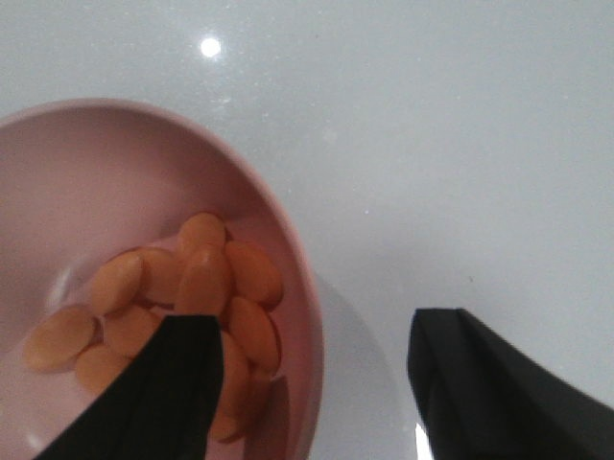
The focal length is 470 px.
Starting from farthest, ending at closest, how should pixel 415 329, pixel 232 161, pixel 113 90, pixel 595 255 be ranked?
pixel 113 90 > pixel 595 255 > pixel 232 161 > pixel 415 329

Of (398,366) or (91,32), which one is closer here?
(398,366)

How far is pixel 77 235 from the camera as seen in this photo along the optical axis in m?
0.169

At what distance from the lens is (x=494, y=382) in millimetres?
81

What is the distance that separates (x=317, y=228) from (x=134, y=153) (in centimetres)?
6.9

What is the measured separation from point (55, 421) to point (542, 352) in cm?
16.9

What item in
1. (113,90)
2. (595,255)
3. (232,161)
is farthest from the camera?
(113,90)

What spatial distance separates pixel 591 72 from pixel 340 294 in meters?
0.123

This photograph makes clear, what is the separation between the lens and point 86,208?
16.2 centimetres

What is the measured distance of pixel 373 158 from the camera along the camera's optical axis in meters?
0.179

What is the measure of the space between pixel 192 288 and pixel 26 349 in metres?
0.065

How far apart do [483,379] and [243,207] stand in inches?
3.64

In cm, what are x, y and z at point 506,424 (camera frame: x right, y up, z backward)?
(3.1, -3.2, -7.4)

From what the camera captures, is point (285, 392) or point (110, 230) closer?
point (285, 392)

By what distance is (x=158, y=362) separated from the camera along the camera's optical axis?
9.3cm

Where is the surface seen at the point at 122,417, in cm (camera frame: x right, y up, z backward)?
(-2.9, -3.2, -7.7)

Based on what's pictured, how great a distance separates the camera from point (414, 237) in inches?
6.81

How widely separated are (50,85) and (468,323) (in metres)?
0.189

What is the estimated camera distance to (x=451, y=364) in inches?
3.45

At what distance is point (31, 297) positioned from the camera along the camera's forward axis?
0.169 meters

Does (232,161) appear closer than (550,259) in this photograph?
Yes

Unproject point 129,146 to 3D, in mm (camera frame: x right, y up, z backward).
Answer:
(-54, 22, -145)

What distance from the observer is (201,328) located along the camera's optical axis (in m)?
0.106
